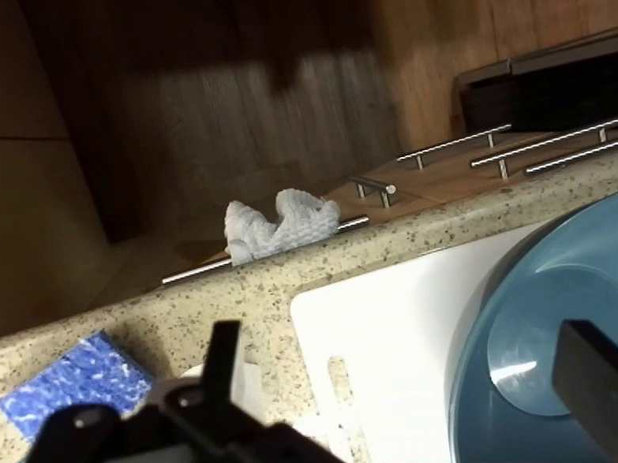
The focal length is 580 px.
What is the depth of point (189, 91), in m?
1.197
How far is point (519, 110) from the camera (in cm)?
103.9
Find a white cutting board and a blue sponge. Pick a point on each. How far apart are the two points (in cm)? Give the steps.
White cutting board: pixel (387, 320), depth ≈ 48.0 cm
Blue sponge: pixel (92, 377), depth ≈ 44.1 cm
Difference in the image plane ≈ 23.5 cm
Depth difference = 48.0 − 44.1 = 3.9 cm
Straight-line distance = √(difference in the image plane² + depth difference²) = √(23.5² + 3.9²) = 23.8 cm
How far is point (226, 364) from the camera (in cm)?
13.0
